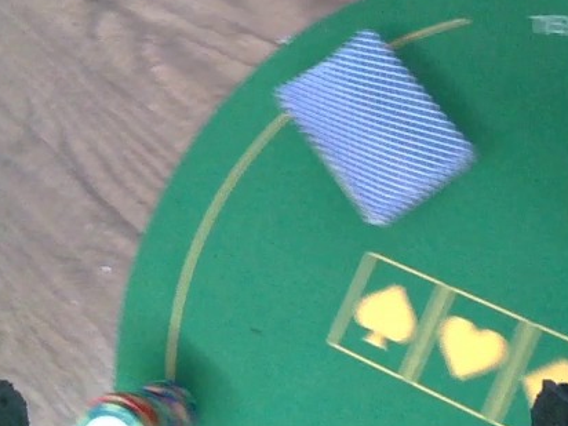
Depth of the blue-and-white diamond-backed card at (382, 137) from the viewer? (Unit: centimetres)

About 27.5 cm from the camera.

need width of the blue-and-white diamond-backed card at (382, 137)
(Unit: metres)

About 0.063 m.

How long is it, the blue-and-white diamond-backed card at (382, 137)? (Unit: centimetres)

Approximately 9.2 cm.

